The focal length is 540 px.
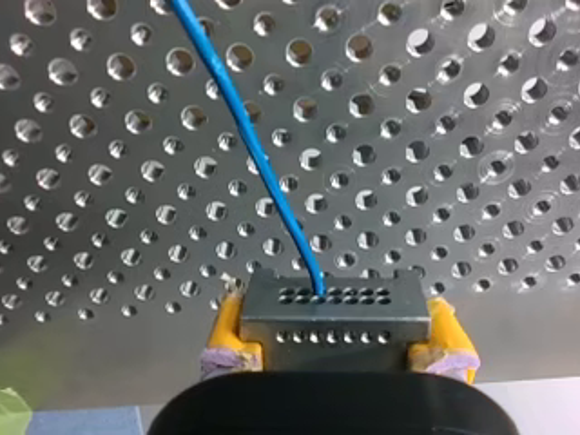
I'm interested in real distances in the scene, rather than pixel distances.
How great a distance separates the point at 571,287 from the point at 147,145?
0.19m

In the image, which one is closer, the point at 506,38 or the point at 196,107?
the point at 506,38

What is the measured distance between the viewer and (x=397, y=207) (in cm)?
21.5

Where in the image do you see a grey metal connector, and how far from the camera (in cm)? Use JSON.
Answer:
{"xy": [332, 309], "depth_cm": 11.7}

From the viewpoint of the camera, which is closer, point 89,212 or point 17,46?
point 17,46

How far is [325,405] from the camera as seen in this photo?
0.256ft

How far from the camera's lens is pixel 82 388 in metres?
0.28

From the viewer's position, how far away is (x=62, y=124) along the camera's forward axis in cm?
20.1

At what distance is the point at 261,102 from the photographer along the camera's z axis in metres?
0.19

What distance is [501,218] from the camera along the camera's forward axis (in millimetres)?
215

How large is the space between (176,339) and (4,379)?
94mm

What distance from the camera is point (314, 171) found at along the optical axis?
20.7 centimetres

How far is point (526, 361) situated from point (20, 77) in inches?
9.79

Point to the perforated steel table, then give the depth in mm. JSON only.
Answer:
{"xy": [530, 136], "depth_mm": 198}

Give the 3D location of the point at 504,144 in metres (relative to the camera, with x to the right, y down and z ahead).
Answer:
(0.079, -0.027, 0.197)

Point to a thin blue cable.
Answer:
(252, 147)

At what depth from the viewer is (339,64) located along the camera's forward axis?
184 mm

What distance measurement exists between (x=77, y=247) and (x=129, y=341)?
5.7 cm

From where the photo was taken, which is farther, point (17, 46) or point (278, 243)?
point (278, 243)

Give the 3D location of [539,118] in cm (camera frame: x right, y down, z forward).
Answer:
(8.9, -3.5, 19.1)
